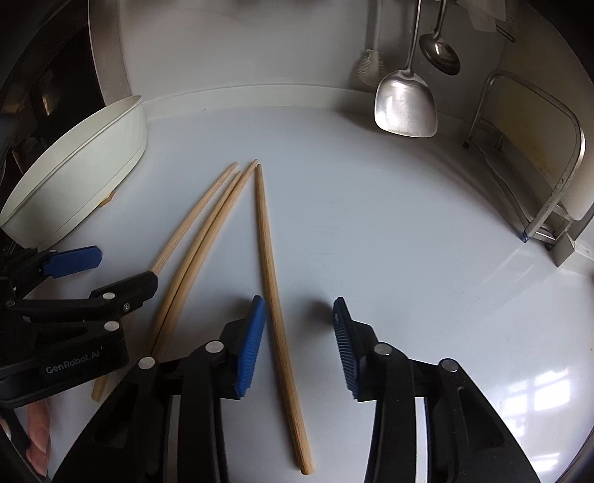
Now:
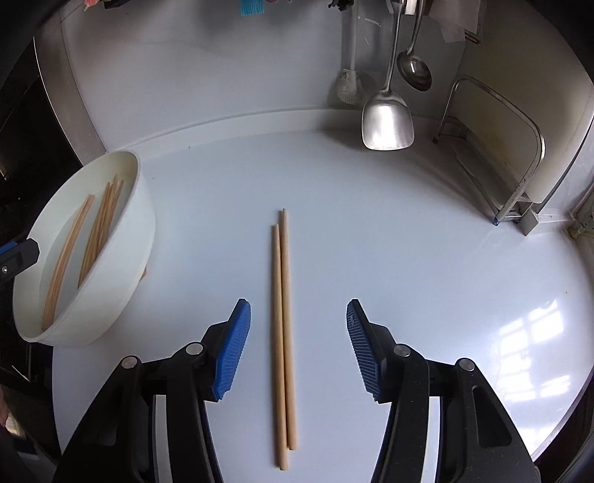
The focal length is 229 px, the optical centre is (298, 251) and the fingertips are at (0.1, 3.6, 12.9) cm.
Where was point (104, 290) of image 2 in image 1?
[63, 194]
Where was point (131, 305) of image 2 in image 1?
[85, 224]
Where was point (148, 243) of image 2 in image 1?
[123, 170]
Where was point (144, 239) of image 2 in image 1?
[120, 163]
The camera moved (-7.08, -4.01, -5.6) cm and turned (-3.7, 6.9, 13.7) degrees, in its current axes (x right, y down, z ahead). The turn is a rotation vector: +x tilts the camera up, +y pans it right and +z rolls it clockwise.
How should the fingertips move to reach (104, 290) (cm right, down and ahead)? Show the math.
Same point in image 1: (63, 194)
Lens distortion: too large to triangulate
Depth ~ 14.7 cm
Right of the camera ~ -17.2 cm
Down from the camera ~ 3.4 cm
From the fingertips = (right, down, depth) - fingertips = (-17.2, 3.4, 14.7) - (0.1, 3.6, 12.9) = (-17.3, -0.2, 1.8) cm
Between the fingers? no
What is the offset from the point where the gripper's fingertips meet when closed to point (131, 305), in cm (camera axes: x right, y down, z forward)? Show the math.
Same point in image 1: (85, 224)
Lens distortion: too large to triangulate
Depth ~ 19.5 cm
Right of the camera ~ -18.2 cm
Down from the camera ~ 5.8 cm
From the fingertips = (right, down, depth) - fingertips = (-18.2, 5.8, 19.5) - (0.1, 3.6, 12.9) = (-18.3, 2.2, 6.6) cm
Between the fingers? no
